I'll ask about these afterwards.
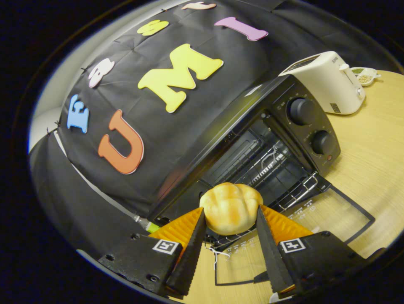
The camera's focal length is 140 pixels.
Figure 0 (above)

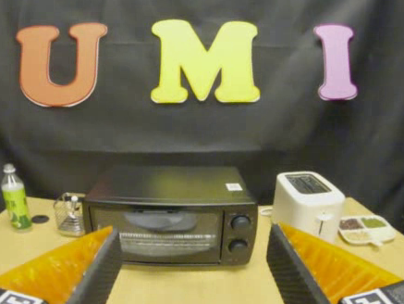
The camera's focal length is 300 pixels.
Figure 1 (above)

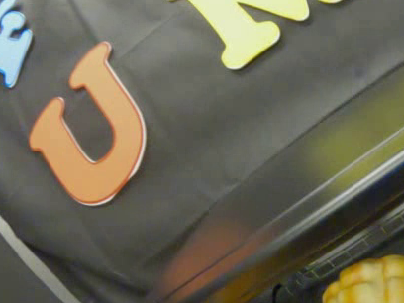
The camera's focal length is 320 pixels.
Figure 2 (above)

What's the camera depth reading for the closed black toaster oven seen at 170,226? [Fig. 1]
Along the camera's viewing axis, the closed black toaster oven seen at 170,226 is 53.4 cm out.
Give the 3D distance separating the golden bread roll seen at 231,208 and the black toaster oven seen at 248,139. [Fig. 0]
Between the golden bread roll seen at 231,208 and the black toaster oven seen at 248,139, the distance is 27.8 cm.
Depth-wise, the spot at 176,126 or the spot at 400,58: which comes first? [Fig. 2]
In the depth comparison of the spot at 176,126 and the spot at 400,58, the closer one is the spot at 400,58.
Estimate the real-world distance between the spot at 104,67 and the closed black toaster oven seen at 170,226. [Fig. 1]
A string stretched from the spot at 104,67 to the closed black toaster oven seen at 170,226 would measure 63.0 cm.
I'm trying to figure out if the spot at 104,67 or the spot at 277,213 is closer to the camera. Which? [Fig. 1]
Checking the spot at 104,67 against the spot at 277,213, the one with less depth is the spot at 277,213.
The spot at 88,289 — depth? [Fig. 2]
The distance from the camera to the spot at 88,289 is 71.9 cm.
